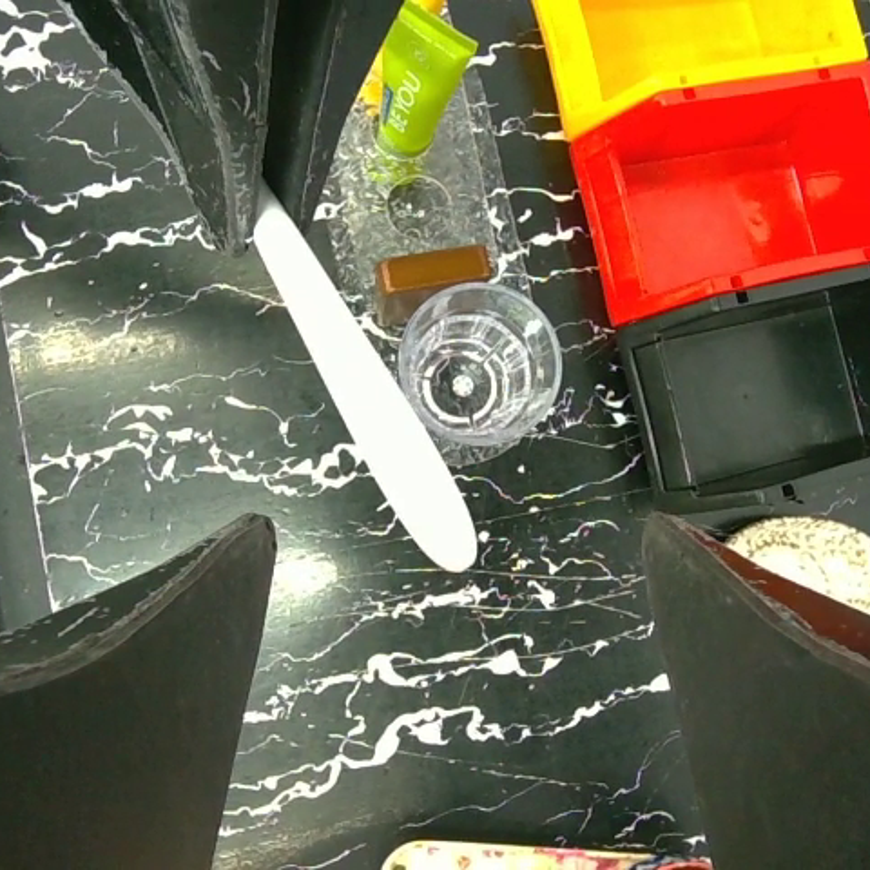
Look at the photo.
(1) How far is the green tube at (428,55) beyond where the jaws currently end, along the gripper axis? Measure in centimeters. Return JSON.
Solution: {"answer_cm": 24.8}
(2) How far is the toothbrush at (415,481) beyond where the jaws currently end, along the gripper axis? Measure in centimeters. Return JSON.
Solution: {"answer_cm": 1.1}
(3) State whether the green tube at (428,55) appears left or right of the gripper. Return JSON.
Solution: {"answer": "left"}
